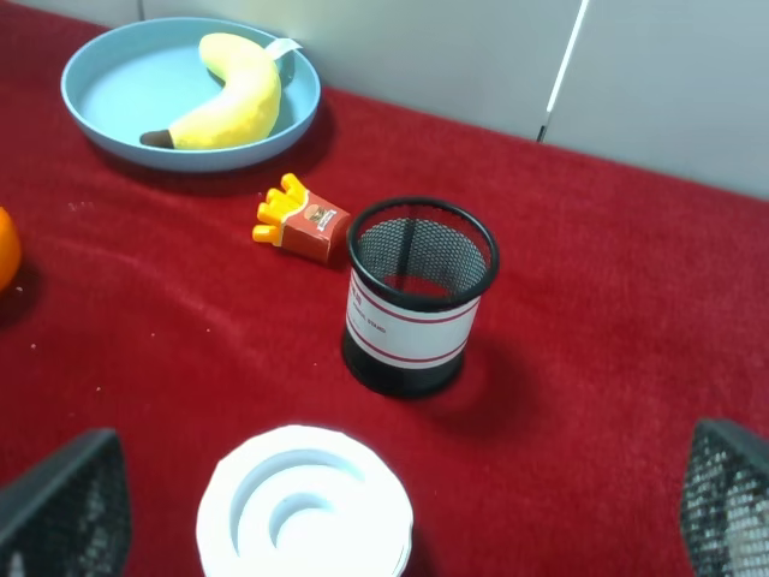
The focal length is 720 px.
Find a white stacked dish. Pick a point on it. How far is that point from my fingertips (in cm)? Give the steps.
Where the fingertips would meet: pixel (409, 479), depth ≈ 12.0 cm
White stacked dish: pixel (305, 509), depth ≈ 37.7 cm
Ahead = object depth - fingertip depth = 37.7 - 12.0 = 25.7 cm
Right of the fingertips ≈ -4.4 cm
Down from the fingertips ≈ 8.1 cm
Straight-line distance = √(ahead² + right² + down²) = √(25.7² + (-4.4)² + 8.1²) = 27.3 cm
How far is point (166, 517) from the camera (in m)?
0.384
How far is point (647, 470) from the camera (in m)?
0.440
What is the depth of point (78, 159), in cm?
58.1
